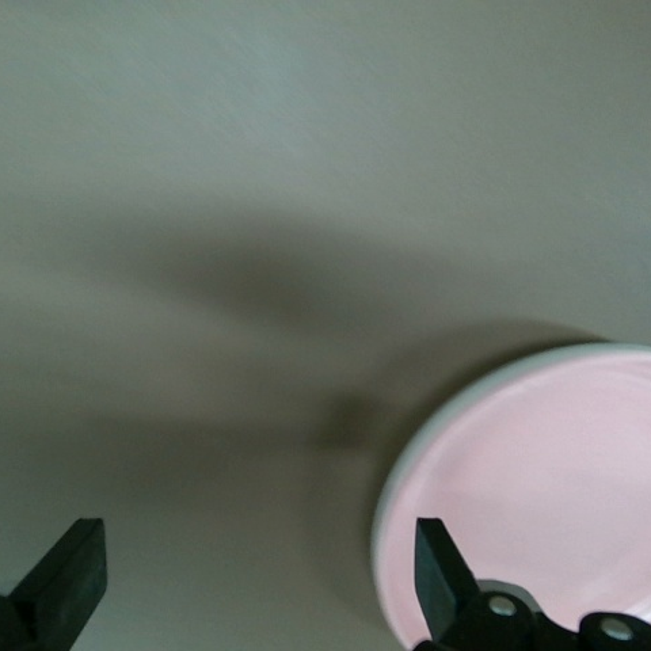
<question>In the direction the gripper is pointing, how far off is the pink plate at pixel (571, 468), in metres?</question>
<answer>Around 0.098 m.</answer>
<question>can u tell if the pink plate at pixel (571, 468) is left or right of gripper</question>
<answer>Right.</answer>
